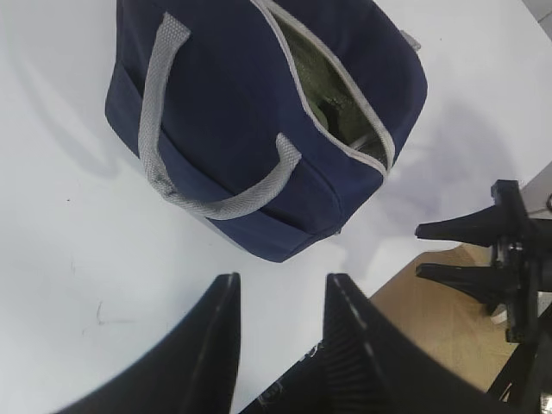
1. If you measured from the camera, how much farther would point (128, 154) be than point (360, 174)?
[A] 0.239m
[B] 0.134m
[B]
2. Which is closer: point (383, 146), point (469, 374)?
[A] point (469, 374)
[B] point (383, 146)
[B]
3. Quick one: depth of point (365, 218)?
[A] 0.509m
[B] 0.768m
[A]
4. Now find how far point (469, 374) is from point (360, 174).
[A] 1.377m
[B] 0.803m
[A]
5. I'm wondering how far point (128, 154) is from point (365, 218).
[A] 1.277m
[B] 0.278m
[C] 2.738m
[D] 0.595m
[B]
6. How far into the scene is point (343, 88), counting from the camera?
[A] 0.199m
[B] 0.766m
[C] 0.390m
[C]
